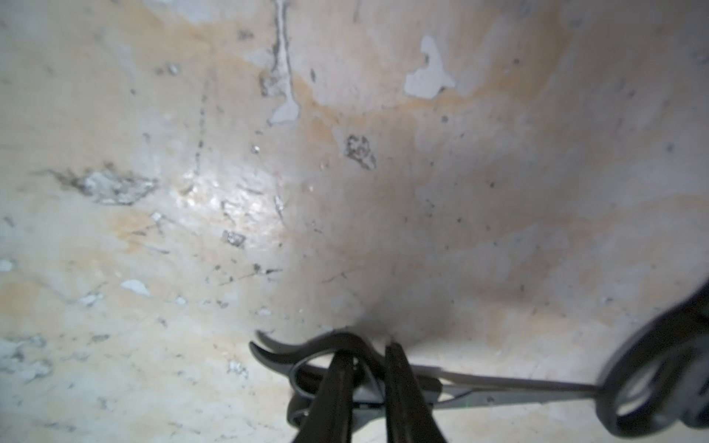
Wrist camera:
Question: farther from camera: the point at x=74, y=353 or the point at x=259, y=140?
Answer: The point at x=74, y=353

